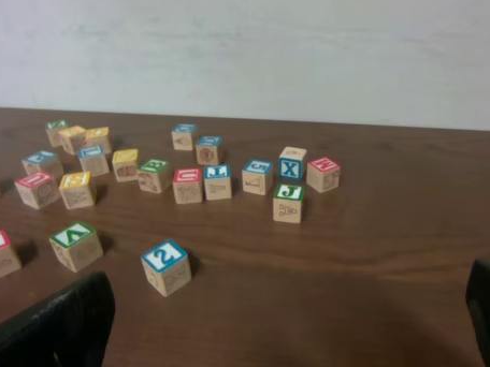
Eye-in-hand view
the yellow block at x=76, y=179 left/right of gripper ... left
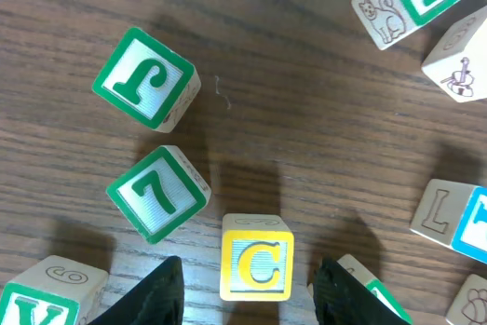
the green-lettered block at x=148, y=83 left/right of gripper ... left
